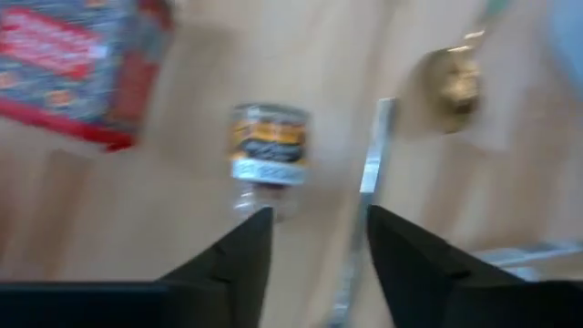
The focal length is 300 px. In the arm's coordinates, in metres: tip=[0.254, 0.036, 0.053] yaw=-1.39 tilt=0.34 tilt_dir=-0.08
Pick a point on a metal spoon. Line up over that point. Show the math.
Metal spoon: pixel (452, 76)
Where the gripper would land: (301, 195)
Error right in the picture ≈ 0.080 m
Error up in the picture ≈ 0.068 m
Picture right, in the arm's axes = (cos(yaw), sin(yaw)) = (cos(-1.39), sin(-1.39)) = (0.180, -0.984)
Picture up, in the arm's axes = (-sin(yaw), cos(yaw)) = (0.984, 0.180)
Move = error right × picture right + error up × picture up = 0.080 × (0.180, -0.984) + 0.068 × (0.984, 0.180) = (0.081, -0.066) m
New position = tip + move = (0.254, 0.036) + (0.081, -0.066) = (0.335, -0.030) m
Length of the move = √(0.081² + (-0.066)²) = 0.104 m
Lined up to begin with (within 0.02 m)? 0.104 ≥ 0.02, so no
